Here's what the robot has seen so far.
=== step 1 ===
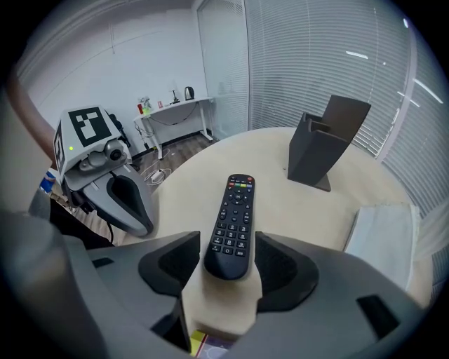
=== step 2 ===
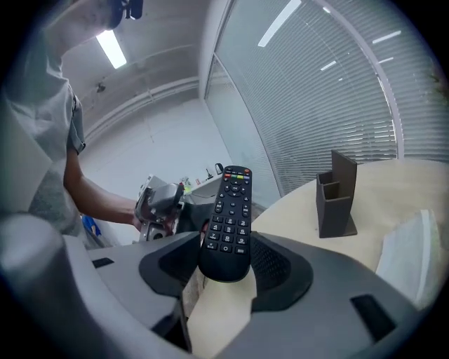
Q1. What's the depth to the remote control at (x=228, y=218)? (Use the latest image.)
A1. Roughly 0.105 m

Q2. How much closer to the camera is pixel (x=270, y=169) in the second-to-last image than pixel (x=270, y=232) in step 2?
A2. 0.070 m

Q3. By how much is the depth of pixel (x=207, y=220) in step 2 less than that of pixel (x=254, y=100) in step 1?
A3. 0.696 m

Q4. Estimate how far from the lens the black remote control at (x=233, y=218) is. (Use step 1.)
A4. Roughly 0.123 m

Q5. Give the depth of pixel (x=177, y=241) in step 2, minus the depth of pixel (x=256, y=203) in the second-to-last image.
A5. -0.091 m

